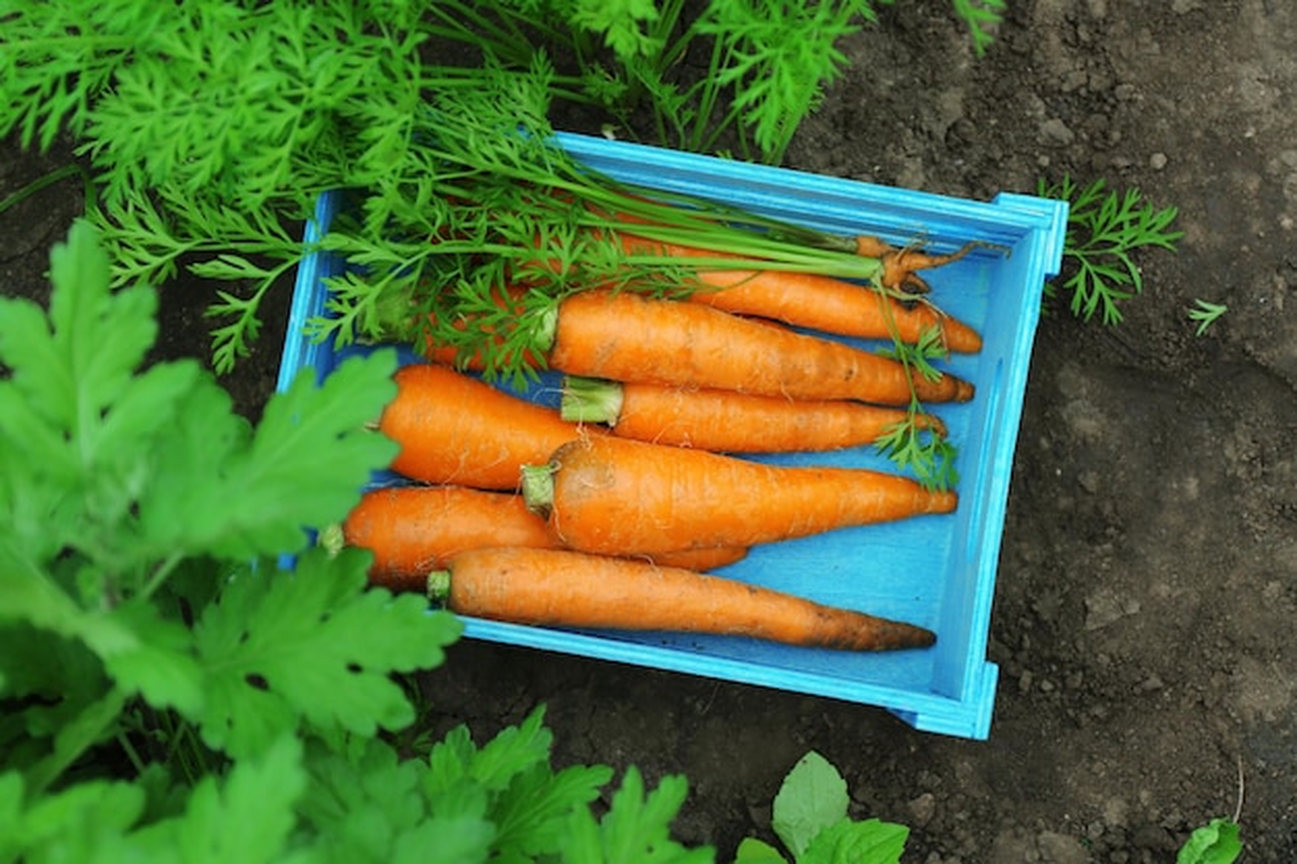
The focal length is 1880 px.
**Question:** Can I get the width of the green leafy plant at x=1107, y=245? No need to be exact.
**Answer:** Approx. 5 centimetres

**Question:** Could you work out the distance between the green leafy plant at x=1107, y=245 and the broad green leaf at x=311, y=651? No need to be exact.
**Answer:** Approx. 40 centimetres

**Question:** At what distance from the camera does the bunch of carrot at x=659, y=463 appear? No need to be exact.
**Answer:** Approx. 73 centimetres

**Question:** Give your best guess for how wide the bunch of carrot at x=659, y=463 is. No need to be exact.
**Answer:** Approx. 16 centimetres

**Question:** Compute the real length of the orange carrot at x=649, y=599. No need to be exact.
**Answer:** Approx. 20 centimetres

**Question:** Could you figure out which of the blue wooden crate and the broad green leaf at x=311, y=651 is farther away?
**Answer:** The blue wooden crate

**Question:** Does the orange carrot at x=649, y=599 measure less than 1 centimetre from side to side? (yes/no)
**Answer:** No

